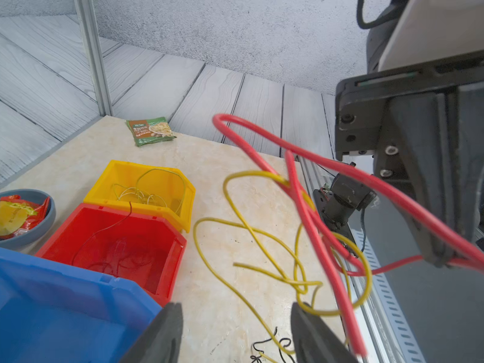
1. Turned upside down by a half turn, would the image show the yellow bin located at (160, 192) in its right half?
Yes.
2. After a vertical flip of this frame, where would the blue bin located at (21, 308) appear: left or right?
Left.
